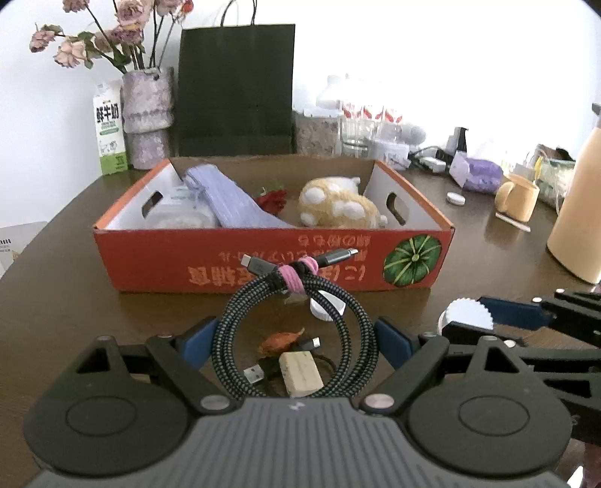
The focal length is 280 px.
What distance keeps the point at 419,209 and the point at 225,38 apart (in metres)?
0.530

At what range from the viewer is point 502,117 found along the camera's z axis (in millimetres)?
728

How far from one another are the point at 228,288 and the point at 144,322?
85 mm

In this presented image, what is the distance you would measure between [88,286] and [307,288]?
252 mm

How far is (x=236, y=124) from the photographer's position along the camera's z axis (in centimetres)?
56.5

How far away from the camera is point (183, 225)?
23.1 centimetres

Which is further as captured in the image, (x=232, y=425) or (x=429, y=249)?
(x=429, y=249)

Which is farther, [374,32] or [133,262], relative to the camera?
[374,32]

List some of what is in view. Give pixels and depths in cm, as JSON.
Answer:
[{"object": "red flower", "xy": [272, 201], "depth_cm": 34.9}, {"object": "pale block", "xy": [301, 374], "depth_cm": 16.9}, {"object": "orange cardboard box", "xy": [169, 259], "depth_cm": 22.0}, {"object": "yellow mug", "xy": [518, 197], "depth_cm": 43.8}, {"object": "yellow plush toy", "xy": [338, 205], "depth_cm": 32.0}, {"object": "black paper bag", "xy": [237, 94], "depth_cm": 52.8}]

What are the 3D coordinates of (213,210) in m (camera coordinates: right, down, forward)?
(-0.075, -0.036, 0.239)

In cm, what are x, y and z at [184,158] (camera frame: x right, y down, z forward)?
(-17.5, -14.3, 39.2)

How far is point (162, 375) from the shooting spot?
73mm

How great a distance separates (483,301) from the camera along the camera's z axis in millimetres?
170

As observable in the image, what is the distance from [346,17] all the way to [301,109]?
1.035ft

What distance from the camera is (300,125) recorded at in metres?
0.592

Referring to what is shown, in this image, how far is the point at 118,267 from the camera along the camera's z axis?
221mm

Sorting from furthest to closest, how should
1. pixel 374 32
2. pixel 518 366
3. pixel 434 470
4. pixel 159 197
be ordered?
1. pixel 374 32
2. pixel 159 197
3. pixel 518 366
4. pixel 434 470

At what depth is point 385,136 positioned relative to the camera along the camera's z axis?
0.680 metres
